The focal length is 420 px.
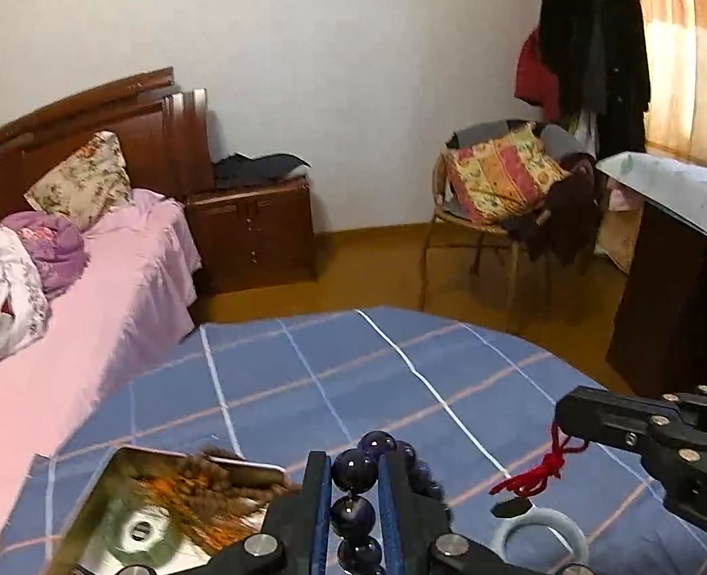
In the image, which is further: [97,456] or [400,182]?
[400,182]

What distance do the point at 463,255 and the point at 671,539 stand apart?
1.990m

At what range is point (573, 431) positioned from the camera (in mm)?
146

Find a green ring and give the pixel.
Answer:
(138, 530)

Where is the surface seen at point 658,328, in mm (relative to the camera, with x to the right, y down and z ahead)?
(937, 83, 1028)

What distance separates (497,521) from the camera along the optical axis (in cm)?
25.2

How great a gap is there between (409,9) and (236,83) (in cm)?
94.9

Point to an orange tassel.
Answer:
(205,510)

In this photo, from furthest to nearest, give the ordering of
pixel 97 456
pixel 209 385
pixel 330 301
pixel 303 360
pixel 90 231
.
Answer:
pixel 330 301
pixel 90 231
pixel 303 360
pixel 209 385
pixel 97 456

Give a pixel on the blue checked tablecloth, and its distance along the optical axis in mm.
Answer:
(347, 378), 397 mm

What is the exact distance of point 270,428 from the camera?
34.3 centimetres

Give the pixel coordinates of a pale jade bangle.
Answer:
(547, 534)

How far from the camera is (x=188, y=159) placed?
167.9 cm

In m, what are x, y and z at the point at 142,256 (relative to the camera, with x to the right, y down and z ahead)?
(-0.653, -0.116, 1.181)

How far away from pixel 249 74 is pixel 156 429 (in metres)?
1.899

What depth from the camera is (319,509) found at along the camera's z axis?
0.085 m

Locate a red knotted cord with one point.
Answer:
(540,476)

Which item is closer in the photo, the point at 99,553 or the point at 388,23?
the point at 99,553

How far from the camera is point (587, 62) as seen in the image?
140.4cm

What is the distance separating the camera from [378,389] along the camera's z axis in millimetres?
381

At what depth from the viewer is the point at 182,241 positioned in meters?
1.520

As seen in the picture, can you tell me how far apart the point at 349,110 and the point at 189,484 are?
2042 millimetres

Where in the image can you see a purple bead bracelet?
(362, 530)
